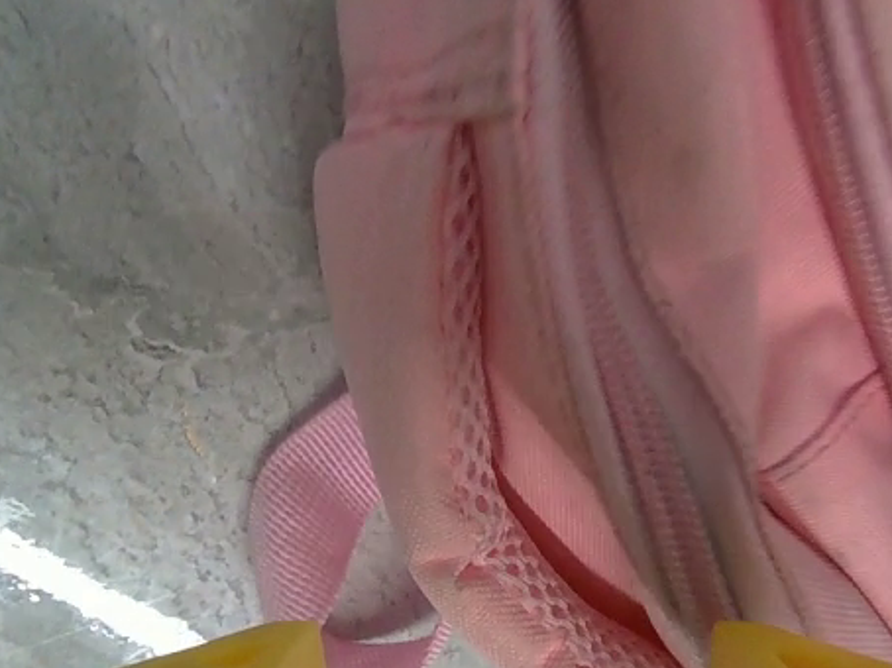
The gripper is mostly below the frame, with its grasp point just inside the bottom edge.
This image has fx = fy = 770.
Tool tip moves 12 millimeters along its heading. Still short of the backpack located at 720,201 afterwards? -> Yes.
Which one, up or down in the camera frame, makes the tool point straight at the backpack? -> Up.
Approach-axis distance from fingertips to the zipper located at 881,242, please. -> 34 millimeters.
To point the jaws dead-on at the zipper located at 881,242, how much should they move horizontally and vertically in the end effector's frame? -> Right 51 millimeters, then up 41 millimeters.
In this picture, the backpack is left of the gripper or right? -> Right.
